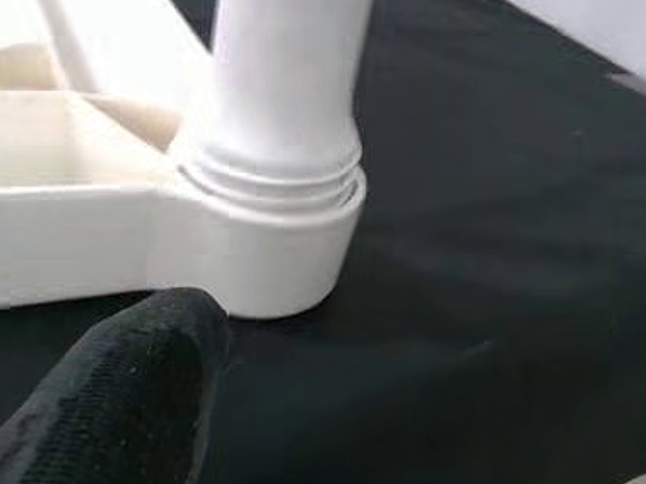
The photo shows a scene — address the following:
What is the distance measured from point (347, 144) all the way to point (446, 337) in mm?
76

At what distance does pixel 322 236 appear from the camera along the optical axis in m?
0.211

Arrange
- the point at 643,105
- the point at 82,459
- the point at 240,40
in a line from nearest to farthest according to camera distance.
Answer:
1. the point at 82,459
2. the point at 240,40
3. the point at 643,105

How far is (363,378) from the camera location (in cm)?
21.1

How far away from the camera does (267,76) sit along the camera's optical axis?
19.1 cm

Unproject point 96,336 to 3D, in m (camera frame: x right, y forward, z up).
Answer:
(-0.026, 0.083, -0.011)

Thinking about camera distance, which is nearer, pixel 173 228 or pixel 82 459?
pixel 82 459

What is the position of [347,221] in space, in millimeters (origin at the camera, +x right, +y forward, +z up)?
(8, 214, 7)

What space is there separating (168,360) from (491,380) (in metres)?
0.173

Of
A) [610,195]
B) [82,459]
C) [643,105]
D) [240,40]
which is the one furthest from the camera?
[643,105]

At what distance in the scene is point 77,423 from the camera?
0.070 metres

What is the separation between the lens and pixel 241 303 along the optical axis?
8.50 inches

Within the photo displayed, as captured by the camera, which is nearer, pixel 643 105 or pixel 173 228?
pixel 173 228

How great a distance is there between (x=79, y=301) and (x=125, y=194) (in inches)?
1.53

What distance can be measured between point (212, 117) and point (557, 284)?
15.5cm

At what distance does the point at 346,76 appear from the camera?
19.8cm

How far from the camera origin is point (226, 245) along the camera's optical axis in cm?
20.5

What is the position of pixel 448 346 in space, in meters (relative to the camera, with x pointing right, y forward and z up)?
(0.042, 0.232, -0.035)

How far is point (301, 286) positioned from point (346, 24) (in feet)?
0.262

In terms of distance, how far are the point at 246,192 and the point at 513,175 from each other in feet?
0.640

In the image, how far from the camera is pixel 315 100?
0.196 metres

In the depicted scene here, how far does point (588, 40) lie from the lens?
59.1cm

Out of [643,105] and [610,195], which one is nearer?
[610,195]
